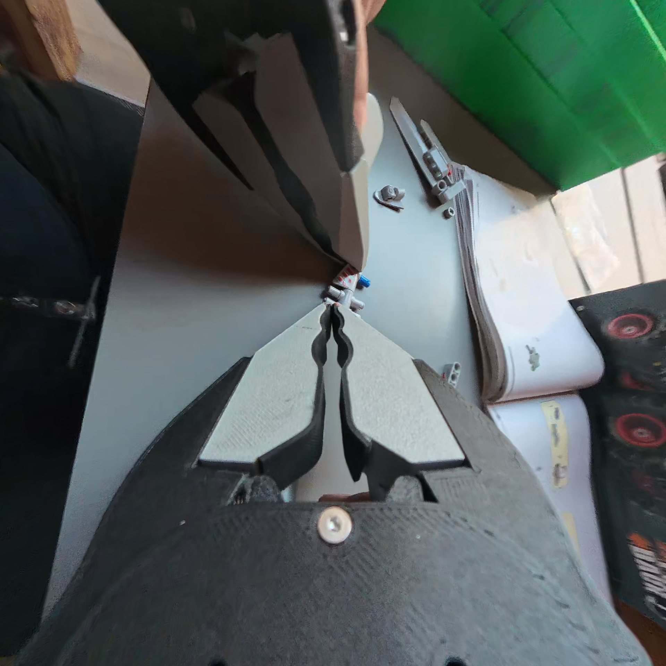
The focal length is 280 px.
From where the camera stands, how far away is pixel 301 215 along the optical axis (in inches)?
5.35

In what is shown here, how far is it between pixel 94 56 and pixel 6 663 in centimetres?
130.0

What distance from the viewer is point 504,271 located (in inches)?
9.21

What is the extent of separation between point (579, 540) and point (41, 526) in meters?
0.396

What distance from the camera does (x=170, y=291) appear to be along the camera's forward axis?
0.125 m

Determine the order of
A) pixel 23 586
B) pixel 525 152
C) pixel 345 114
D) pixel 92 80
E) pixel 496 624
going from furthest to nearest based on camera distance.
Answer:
1. pixel 92 80
2. pixel 525 152
3. pixel 23 586
4. pixel 345 114
5. pixel 496 624

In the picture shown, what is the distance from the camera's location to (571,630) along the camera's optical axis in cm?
3.9

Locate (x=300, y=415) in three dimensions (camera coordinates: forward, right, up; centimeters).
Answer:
(7.5, -0.9, -2.2)

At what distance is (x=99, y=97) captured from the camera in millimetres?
292

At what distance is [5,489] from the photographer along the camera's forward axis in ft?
0.551

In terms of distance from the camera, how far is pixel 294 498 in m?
0.134

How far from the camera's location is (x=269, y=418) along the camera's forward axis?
7.5cm

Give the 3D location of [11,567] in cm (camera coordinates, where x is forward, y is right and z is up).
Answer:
(17.3, -19.9, -14.5)

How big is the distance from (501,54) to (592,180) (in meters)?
0.269

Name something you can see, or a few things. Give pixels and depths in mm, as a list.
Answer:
- green box (540, 72): 215 mm
- long grey sub-build (432, 162): 215 mm
- grey table (202, 324): 128 mm
- open instruction booklet (522, 324): 214 mm
- small grey Lego assembly (344, 290): 161 mm
- grey angled beam (452, 373): 187 mm

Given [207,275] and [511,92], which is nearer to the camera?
[207,275]

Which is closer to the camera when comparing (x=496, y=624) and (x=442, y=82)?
(x=496, y=624)

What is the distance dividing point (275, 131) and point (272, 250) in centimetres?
5.7
